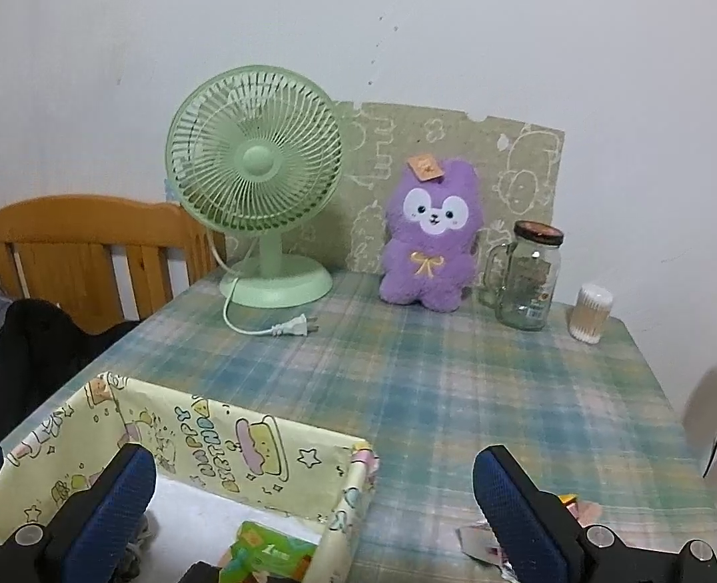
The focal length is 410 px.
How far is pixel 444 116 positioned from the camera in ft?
1.895

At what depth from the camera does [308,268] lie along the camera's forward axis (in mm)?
646

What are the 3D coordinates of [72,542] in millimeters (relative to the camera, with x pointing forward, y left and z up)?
(54, 55, -48)

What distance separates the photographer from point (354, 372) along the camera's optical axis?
17.26 inches

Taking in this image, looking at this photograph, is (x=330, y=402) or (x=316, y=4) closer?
(x=330, y=402)

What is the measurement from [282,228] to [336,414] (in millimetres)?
252

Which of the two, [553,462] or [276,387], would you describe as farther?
[276,387]

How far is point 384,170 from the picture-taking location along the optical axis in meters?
0.632

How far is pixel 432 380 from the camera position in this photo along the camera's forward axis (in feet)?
1.423

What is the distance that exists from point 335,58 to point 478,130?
0.244 m

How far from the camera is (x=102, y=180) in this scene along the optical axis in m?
0.730

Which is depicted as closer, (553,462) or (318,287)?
(553,462)

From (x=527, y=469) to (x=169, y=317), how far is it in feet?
1.566

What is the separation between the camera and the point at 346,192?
2.156ft

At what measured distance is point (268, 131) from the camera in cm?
44.3

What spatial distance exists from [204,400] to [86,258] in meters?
0.781

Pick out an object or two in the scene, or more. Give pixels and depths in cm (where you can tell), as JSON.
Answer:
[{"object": "glass jar", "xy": [527, 277]}, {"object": "colourful tissue pack", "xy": [267, 577], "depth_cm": 18.6}, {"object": "purple plush", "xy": [430, 237], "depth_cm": 55.5}, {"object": "cotton swab tub", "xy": [594, 314], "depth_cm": 51.6}, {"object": "yellow cartoon-print fabric box", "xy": [317, 517]}, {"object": "green fan", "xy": [260, 190], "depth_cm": 46.2}]

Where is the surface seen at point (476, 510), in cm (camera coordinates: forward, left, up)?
(27.8, -9.7, -16.7)
